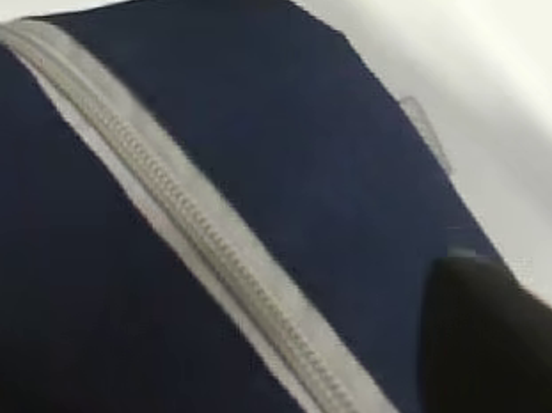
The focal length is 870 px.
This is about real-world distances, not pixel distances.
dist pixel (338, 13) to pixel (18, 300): 38.9 centimeters
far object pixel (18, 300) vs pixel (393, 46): pixel (393, 46)
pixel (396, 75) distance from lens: 49.0 centimeters
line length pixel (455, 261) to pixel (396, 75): 38.0 centimeters
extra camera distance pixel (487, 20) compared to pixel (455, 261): 42.5 centimeters
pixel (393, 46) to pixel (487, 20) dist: 8.3 centimeters
